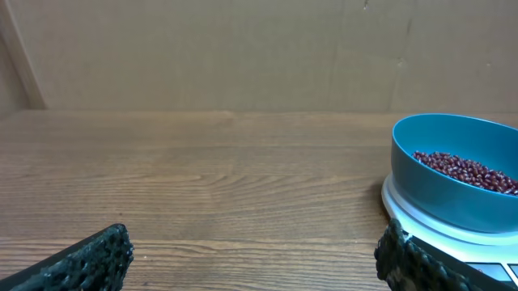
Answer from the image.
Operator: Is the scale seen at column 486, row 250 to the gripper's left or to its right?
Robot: Right
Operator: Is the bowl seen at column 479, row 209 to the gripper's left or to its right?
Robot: Right
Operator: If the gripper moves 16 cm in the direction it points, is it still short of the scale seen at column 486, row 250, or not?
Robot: No
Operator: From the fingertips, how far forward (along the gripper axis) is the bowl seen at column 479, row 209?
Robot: 11.2 cm
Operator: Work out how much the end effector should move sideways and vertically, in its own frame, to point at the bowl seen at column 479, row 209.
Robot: 19.5 cm to the right and 8.0 cm down
